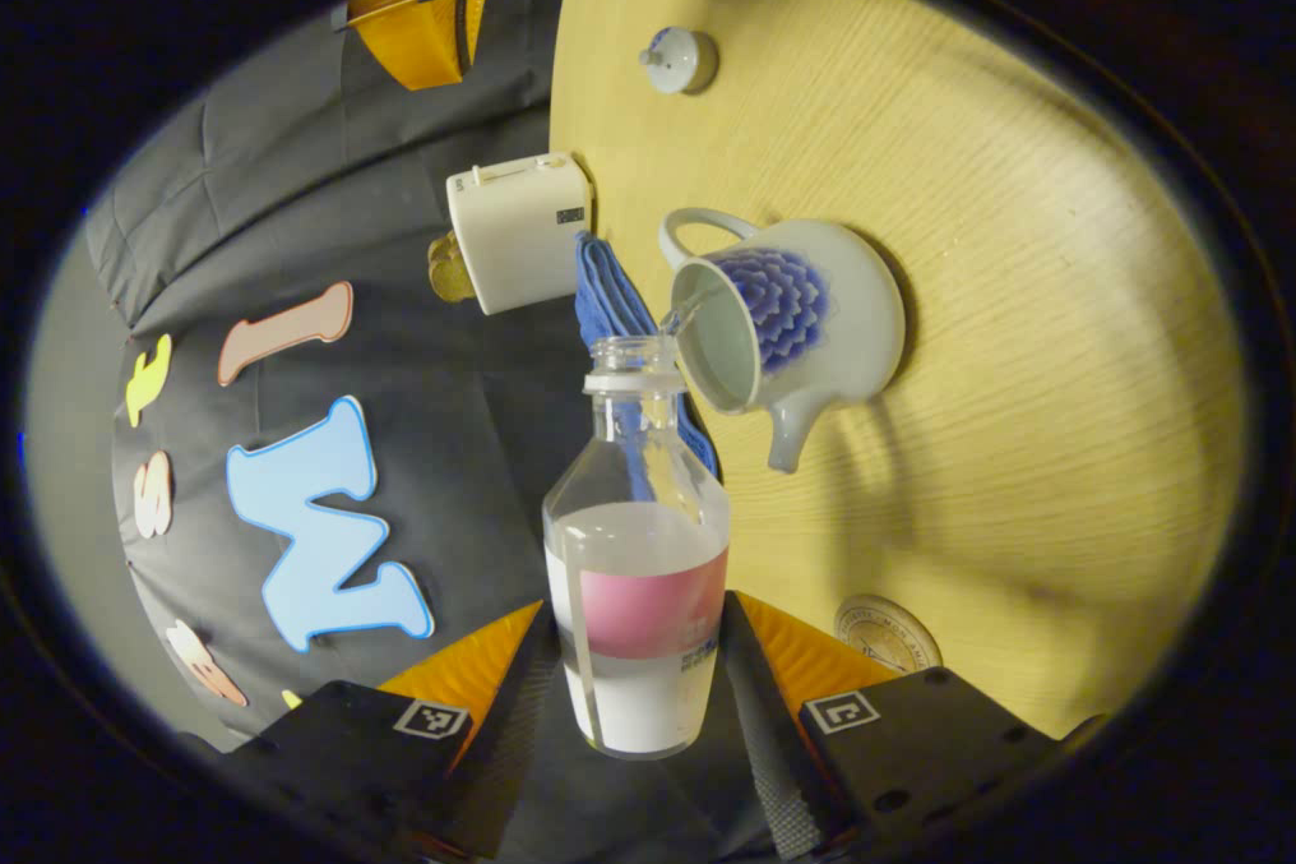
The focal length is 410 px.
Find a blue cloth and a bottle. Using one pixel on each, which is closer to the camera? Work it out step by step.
Blue cloth: at (611, 312), depth ≈ 39.0 cm
Bottle: at (634, 509), depth ≈ 10.1 cm
Compare the depths: 10.1 < 39.0
Closer: bottle
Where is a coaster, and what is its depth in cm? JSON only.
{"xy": [878, 628], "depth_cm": 17.2}
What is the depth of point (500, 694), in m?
0.073
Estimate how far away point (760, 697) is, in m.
0.069
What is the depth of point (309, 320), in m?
0.539
